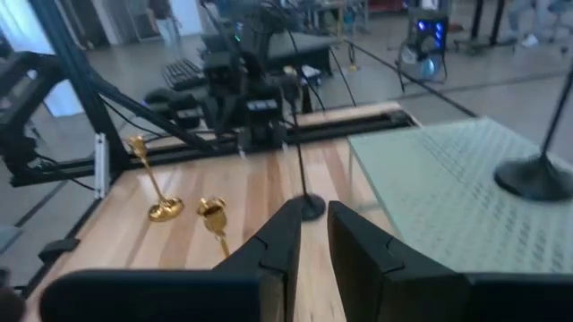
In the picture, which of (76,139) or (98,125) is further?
(76,139)

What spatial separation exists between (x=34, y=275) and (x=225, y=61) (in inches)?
18.14

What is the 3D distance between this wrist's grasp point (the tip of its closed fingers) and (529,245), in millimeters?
236

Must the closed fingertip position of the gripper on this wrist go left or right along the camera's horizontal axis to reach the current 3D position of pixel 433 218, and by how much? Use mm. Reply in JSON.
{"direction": "right", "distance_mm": 130}

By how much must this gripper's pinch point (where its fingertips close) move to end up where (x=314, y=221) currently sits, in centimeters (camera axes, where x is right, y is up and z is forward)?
(3.6, -8.1, 37.9)

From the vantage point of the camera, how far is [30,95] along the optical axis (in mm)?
676

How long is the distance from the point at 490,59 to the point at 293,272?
4594 millimetres

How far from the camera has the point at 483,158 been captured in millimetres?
350

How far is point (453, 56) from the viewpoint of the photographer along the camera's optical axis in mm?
3905

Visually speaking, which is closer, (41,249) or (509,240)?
(509,240)

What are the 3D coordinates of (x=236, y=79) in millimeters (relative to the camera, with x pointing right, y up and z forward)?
(-82, 136, 474)

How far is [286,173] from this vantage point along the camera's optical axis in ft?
2.038

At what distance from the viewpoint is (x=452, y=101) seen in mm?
2775

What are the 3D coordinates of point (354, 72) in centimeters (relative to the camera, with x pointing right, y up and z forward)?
(89.5, 119.5, 387.8)

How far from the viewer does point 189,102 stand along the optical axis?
49.4 cm

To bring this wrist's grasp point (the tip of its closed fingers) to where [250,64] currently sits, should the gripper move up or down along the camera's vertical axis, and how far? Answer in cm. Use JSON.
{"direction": "up", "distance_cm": 20.7}

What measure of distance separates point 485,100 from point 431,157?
9.616ft

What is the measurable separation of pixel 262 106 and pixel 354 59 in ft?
14.155

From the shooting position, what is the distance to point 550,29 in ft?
12.132

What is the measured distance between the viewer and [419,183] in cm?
32.5

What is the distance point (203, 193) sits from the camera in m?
0.599

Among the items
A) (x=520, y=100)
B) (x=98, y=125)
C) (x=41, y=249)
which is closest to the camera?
(x=41, y=249)

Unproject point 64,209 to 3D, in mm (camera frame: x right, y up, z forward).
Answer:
(-478, -102, 621)

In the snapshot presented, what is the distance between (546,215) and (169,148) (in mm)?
745

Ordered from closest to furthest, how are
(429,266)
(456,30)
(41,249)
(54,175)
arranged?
(429,266)
(41,249)
(54,175)
(456,30)

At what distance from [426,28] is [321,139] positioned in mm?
3512

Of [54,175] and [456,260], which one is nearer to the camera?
[456,260]
